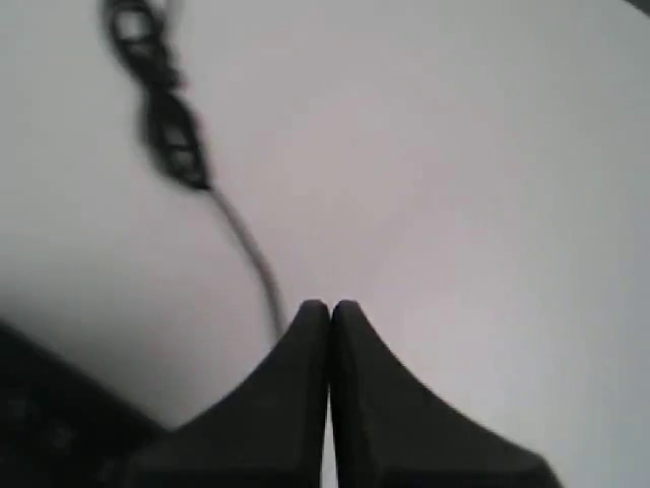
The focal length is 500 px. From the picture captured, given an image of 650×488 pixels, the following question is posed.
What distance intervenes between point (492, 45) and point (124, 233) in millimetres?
215

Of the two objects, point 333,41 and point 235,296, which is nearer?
point 235,296

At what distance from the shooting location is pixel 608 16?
0.295 m

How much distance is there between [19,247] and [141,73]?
101mm

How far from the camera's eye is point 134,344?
214mm

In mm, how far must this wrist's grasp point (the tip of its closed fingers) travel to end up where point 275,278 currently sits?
110

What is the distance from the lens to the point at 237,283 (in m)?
0.224

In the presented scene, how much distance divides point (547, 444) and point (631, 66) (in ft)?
0.690

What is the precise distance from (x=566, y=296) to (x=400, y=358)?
0.086 meters

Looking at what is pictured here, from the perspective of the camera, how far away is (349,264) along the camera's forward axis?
0.759 ft

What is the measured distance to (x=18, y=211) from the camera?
229 millimetres

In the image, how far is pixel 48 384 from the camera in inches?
7.71

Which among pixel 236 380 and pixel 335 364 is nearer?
pixel 335 364

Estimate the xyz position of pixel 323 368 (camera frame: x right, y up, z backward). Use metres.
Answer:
(0.000, -0.025, -0.088)

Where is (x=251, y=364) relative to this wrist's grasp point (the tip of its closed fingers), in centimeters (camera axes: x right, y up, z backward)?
(-3.3, -2.7, -9.6)

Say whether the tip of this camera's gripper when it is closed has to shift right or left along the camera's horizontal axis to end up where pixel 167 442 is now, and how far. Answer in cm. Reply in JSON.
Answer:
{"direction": "left", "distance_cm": 2.0}

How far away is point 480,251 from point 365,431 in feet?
0.639

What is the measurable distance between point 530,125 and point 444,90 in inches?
1.98

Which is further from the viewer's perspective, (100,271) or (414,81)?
(414,81)

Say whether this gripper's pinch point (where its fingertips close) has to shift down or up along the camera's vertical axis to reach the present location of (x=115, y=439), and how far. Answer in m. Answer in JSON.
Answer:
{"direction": "down", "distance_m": 0.049}

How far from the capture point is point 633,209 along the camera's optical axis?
25.8 cm

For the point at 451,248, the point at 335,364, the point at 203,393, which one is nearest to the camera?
the point at 335,364

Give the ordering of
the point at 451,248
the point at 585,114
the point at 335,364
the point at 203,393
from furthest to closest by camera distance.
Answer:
the point at 585,114
the point at 451,248
the point at 203,393
the point at 335,364

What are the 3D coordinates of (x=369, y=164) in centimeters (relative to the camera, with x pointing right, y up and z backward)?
(2.2, 3.0, -24.7)

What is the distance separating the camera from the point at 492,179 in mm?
256

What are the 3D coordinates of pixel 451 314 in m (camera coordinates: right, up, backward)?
(0.058, -0.041, -0.230)

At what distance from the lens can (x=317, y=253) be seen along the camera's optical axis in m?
0.231
